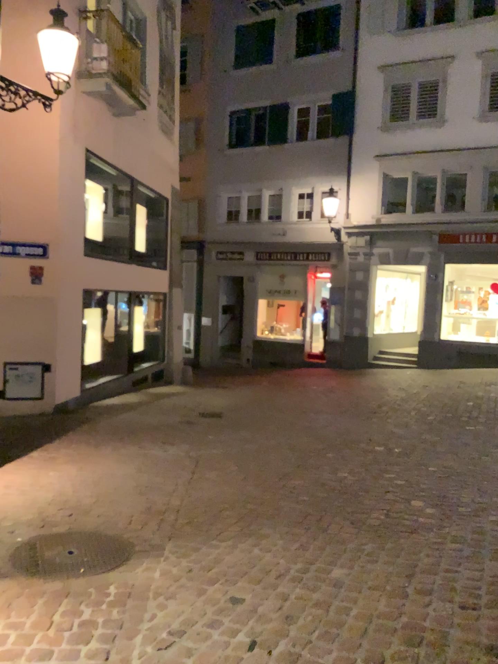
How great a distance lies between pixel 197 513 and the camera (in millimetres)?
3852

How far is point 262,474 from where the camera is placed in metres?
4.79

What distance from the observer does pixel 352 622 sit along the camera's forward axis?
2357 mm

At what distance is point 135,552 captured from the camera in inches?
126

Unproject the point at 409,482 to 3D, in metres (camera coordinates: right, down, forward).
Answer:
(1.25, 1.22, 4.29)

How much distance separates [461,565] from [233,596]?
3.84 feet

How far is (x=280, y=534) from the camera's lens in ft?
11.1

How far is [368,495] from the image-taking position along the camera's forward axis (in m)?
4.06

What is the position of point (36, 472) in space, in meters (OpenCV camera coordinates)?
(-1.81, 1.26, 4.75)

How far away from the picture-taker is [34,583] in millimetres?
2789

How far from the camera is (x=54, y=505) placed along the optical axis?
396 cm

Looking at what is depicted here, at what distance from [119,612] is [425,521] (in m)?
1.93

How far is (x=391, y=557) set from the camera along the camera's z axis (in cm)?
296

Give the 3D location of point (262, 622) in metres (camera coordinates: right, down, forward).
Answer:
(0.06, 1.29, 2.41)
